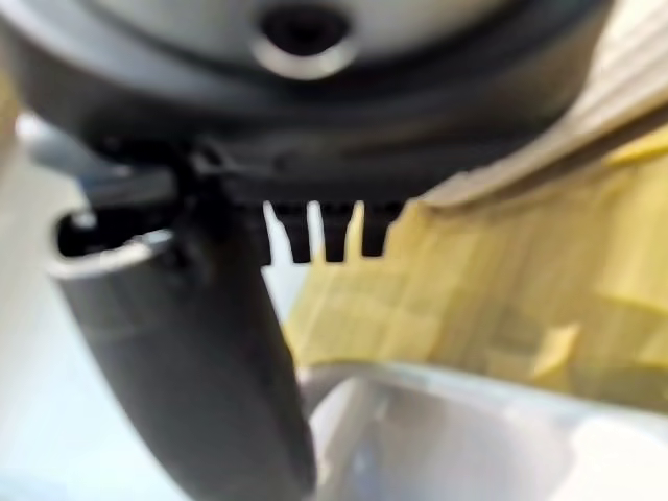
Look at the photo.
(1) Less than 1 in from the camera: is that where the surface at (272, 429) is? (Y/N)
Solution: N
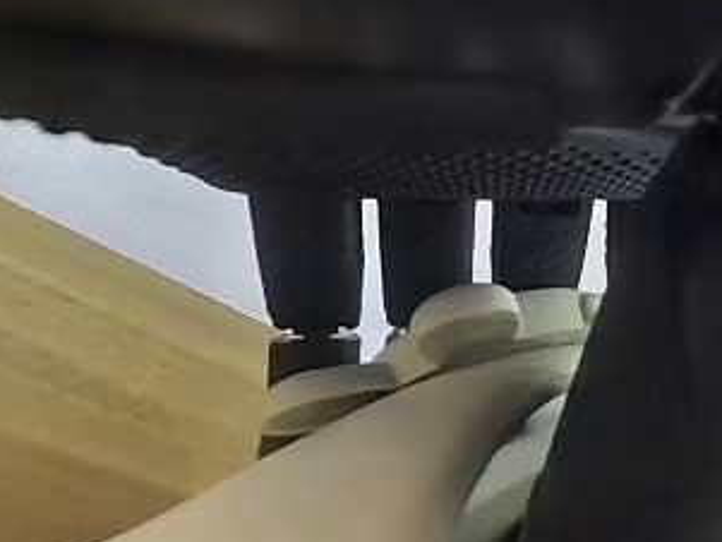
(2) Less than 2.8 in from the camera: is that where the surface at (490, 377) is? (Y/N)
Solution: N
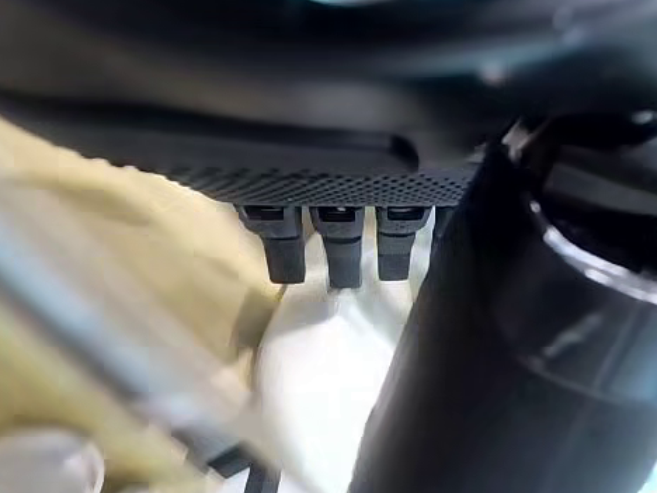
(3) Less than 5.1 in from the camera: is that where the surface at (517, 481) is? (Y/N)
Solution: Y
